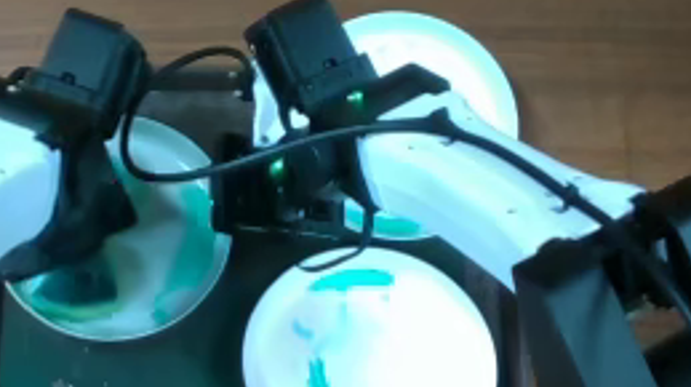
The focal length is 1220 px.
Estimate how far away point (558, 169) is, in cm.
57.3
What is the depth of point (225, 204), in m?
0.836
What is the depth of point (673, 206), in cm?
51.2
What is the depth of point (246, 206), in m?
0.843
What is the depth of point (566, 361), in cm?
50.3
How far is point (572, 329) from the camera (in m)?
0.499
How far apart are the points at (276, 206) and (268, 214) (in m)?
0.015
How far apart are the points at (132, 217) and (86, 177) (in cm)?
15.6
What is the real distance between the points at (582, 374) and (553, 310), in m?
0.029
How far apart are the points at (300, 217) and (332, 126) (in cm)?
14.8
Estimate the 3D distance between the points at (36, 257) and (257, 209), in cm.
15.6
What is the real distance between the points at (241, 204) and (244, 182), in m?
0.016
